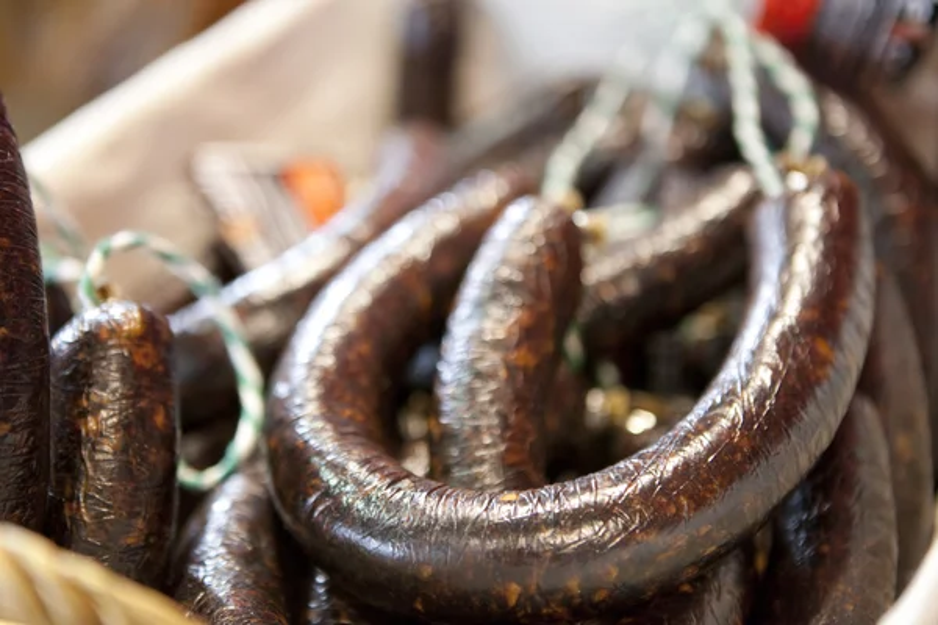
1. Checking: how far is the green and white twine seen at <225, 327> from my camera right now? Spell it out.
fifty-one centimetres
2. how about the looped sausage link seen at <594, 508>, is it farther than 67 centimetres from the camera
no
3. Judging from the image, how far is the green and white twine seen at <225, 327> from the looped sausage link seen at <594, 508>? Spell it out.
fifteen centimetres
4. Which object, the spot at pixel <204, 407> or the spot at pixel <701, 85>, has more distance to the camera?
the spot at pixel <701, 85>
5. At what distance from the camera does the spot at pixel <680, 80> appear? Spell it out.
sixty-three centimetres
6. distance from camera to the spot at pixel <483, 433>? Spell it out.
forty-six centimetres
